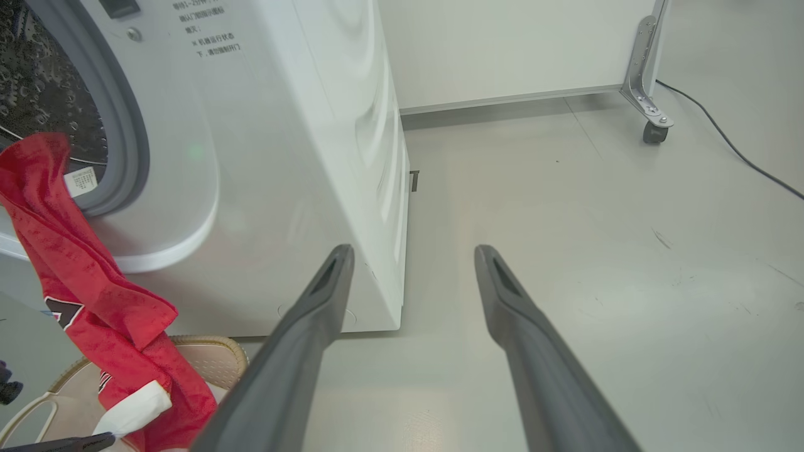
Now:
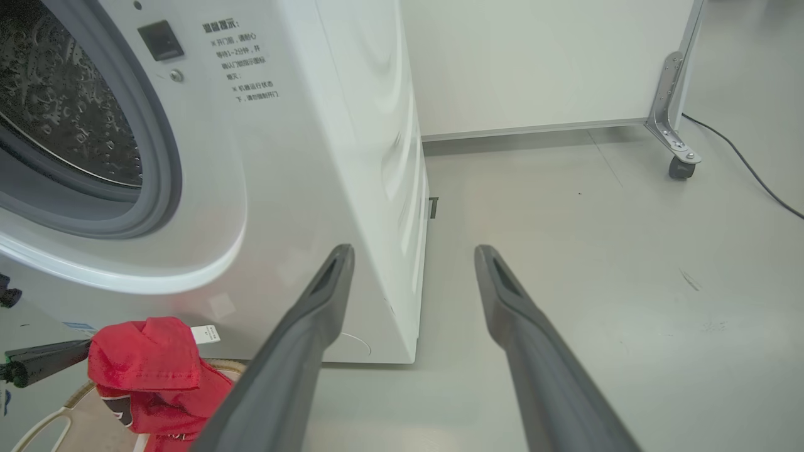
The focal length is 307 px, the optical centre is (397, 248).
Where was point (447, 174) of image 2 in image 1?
[428, 147]
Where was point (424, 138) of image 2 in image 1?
[403, 111]
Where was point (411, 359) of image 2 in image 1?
[396, 325]
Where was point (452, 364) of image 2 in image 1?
[437, 330]
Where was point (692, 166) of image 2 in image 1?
[665, 130]
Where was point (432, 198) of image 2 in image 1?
[413, 172]
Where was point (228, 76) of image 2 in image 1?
[187, 30]
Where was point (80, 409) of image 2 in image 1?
[64, 394]
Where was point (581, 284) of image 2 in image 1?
[559, 248]
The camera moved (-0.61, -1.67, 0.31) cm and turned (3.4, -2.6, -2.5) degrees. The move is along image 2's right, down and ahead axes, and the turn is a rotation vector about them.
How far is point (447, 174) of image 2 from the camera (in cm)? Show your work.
In image 1: (428, 147)
Lens distortion: small
With the camera's turn undone = (428, 147) rotated by (-3.4, 2.6, 2.5) degrees = (445, 168)
Shift in y = 168 - 174 = -6 px, too small to triangulate
Depth by eye ≈ 82.8 cm
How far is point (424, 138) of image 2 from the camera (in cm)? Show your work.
In image 1: (403, 111)
Lens distortion: small
With the camera's turn undone = (403, 111) rotated by (-3.4, 2.6, 2.5) degrees = (422, 133)
Shift in y = 133 - 138 = -5 px, too small to triangulate
Depth by eye ≈ 82.8 cm
